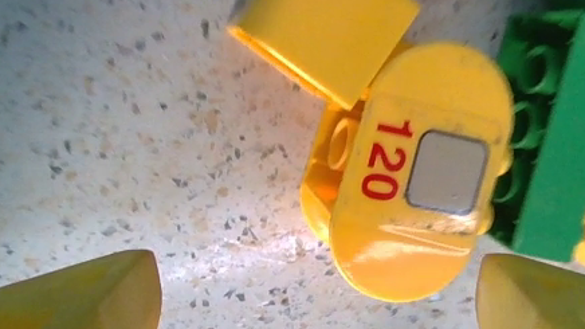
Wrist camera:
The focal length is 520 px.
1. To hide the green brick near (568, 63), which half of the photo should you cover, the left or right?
Right
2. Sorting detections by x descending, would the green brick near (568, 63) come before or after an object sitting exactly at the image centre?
Before
